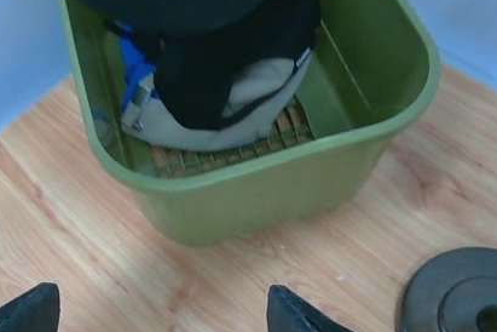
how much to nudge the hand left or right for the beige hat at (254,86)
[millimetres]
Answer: Right: 74 millimetres
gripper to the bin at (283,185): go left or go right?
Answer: Right
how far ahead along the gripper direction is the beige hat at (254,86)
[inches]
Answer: 12 inches
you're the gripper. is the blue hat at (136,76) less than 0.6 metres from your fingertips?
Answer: Yes
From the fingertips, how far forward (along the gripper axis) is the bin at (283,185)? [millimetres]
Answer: 195 millimetres
